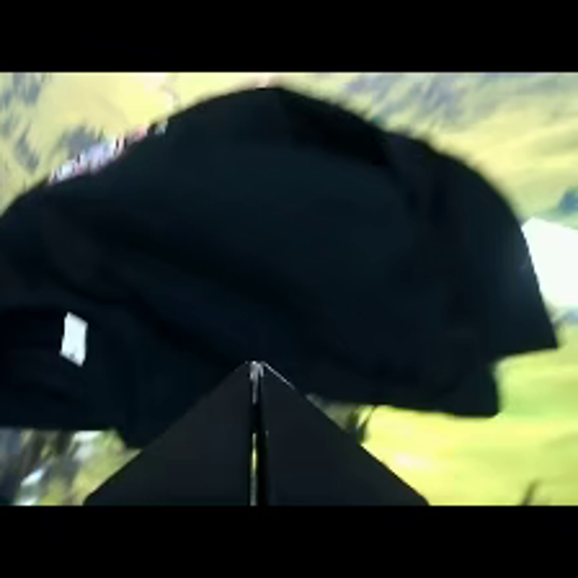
Input: Please report the distance between the lens and the surface at (352, 408). Tell me briefly.
Output: The camera depth at the surface at (352, 408) is 17.2 in.
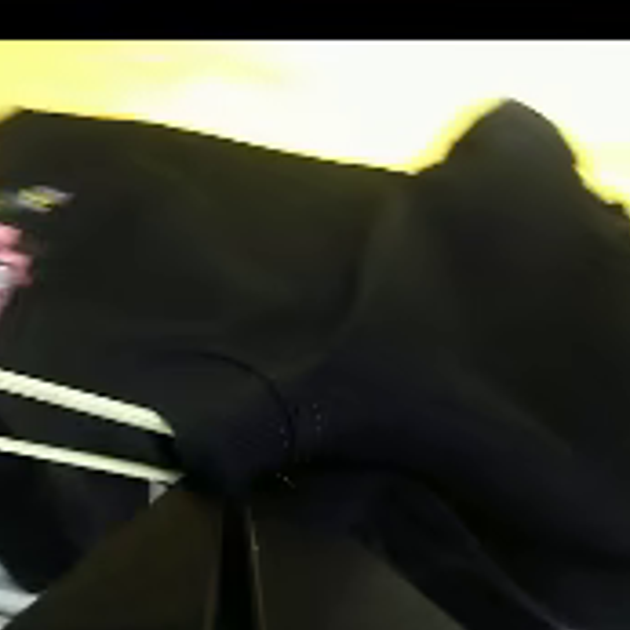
Input: Please report the distance between the lens and the surface at (89, 566). Tell me briefly.
Output: The camera depth at the surface at (89, 566) is 6.4 in.
